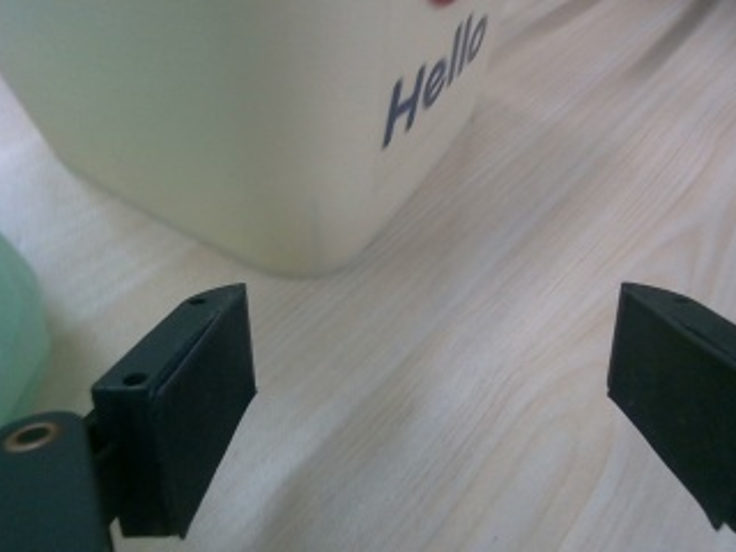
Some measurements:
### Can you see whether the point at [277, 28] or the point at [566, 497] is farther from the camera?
Probably the point at [566, 497].

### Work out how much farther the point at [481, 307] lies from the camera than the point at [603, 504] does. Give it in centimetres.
The gap is 3.7 centimeters.

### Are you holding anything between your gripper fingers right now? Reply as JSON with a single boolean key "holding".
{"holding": false}

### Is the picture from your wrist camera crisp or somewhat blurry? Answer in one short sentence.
The picture is somewhat blurry and soft.

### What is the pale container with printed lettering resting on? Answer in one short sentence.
It is resting on a light wood-grain surface.

